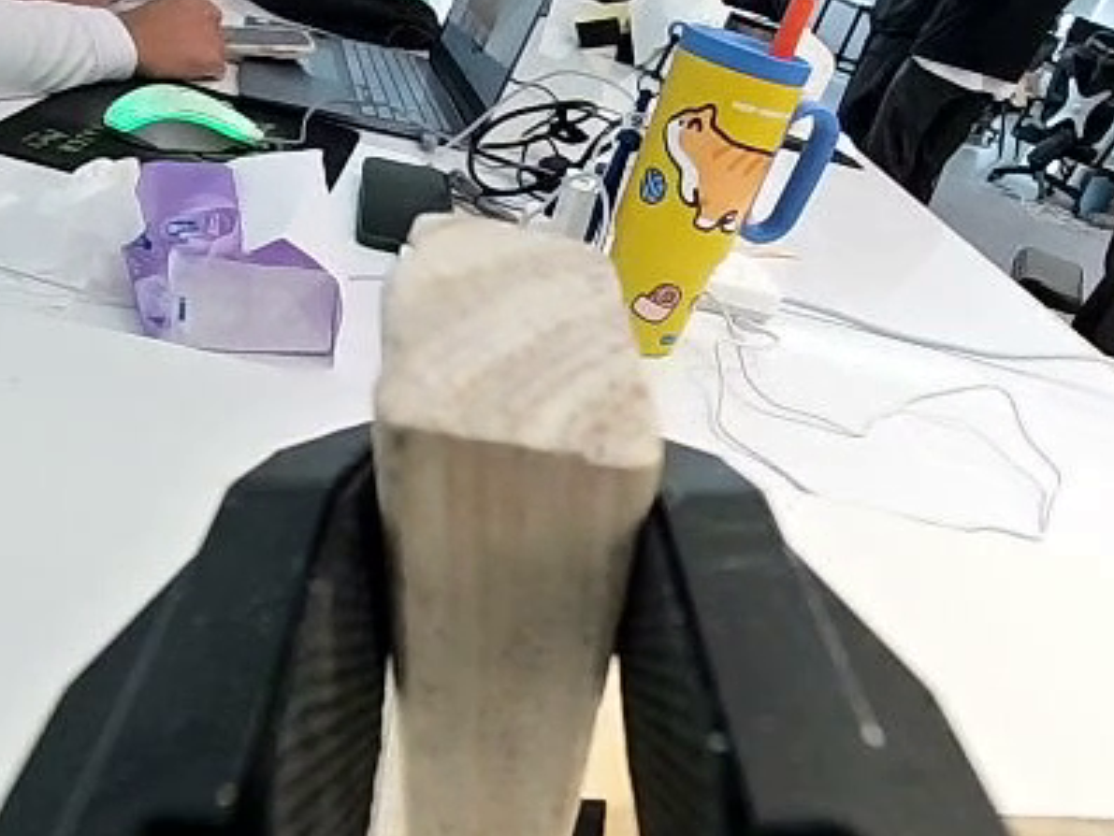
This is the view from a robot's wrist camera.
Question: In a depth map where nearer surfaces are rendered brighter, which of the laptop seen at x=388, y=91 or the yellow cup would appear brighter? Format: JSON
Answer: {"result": "the yellow cup"}

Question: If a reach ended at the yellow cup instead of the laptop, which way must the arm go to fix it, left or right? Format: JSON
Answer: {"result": "left"}

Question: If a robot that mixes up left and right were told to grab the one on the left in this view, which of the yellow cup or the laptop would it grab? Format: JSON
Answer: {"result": "the yellow cup"}

